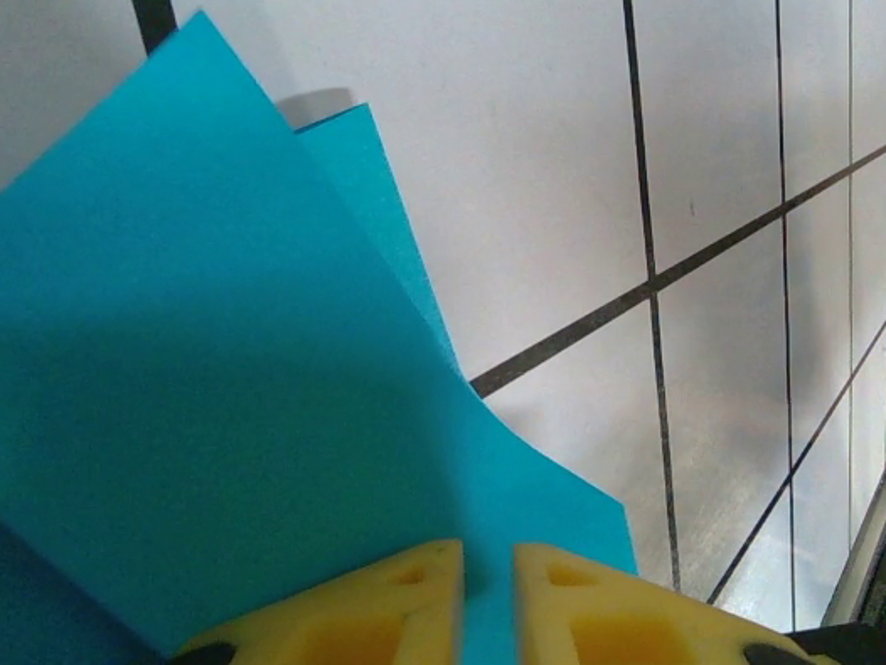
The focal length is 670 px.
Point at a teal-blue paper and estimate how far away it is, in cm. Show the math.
Position in the image: (197, 394)
Opposite edges: (92, 596), (422, 316)
Size in pixels = √((422 − 92)² + (596 − 316)²) = 433 px
True size ≈ 4.4 cm
Distance = focal length × true size / size in pixels = 670 × 4.4 / 433 = 6.8 cm
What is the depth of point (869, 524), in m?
0.397
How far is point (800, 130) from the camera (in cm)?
23.2
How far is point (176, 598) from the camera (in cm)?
6.6
